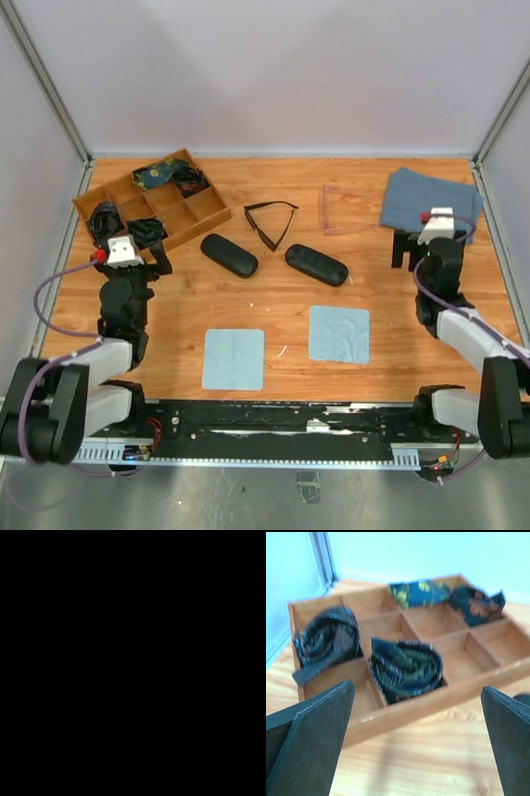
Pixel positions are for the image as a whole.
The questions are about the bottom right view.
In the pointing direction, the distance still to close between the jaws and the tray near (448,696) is 68 mm.
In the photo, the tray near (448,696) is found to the right of the gripper.
